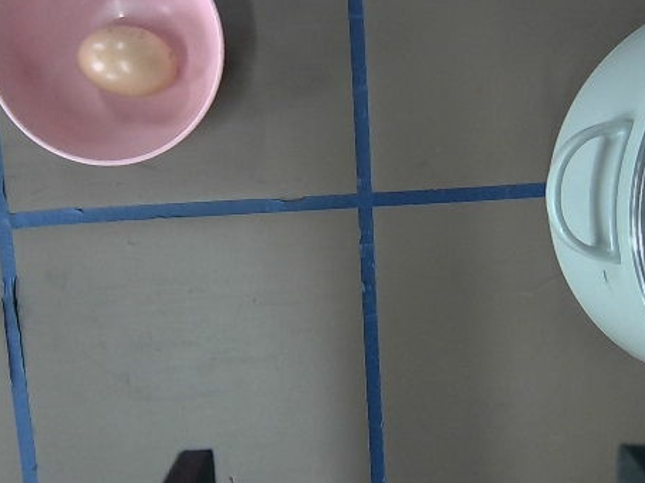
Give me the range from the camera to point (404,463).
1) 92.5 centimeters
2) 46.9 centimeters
2
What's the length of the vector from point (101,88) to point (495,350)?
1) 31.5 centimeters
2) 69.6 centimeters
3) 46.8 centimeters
1
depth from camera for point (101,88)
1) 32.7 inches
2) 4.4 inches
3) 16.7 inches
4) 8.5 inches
3
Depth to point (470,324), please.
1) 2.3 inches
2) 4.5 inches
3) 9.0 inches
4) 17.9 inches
4
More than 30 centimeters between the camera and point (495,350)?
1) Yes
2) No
1
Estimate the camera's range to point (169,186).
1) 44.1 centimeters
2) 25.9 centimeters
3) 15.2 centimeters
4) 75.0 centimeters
1
